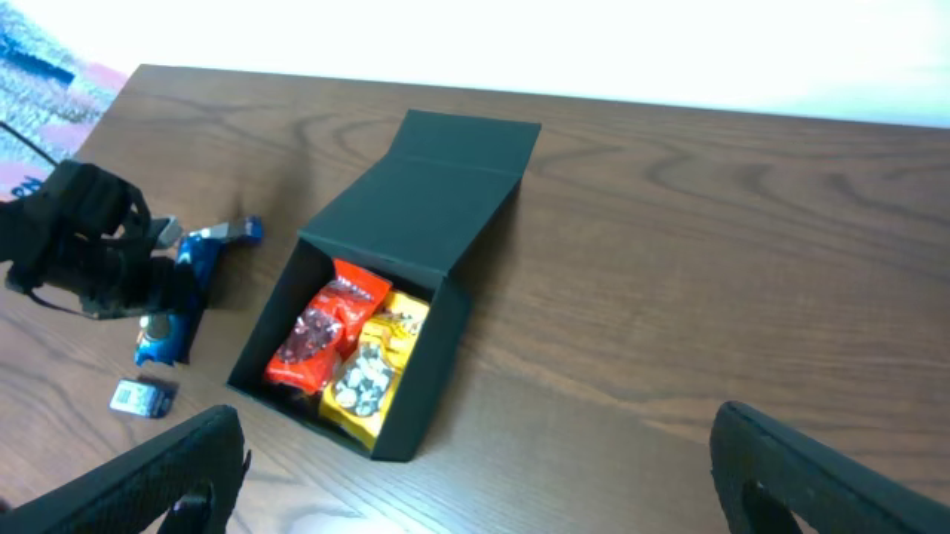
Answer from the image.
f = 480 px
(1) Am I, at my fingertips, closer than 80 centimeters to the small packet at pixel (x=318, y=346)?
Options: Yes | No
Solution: Yes
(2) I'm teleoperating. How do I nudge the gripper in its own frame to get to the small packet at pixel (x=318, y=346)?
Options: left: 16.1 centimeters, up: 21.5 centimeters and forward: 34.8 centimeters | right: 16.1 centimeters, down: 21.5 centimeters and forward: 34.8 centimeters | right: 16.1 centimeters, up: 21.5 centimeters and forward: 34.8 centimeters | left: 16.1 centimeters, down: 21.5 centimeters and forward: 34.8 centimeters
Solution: left: 16.1 centimeters, down: 21.5 centimeters and forward: 34.8 centimeters
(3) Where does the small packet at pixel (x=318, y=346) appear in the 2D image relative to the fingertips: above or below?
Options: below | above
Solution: above
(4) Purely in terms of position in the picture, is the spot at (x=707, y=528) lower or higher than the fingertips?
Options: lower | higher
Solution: lower
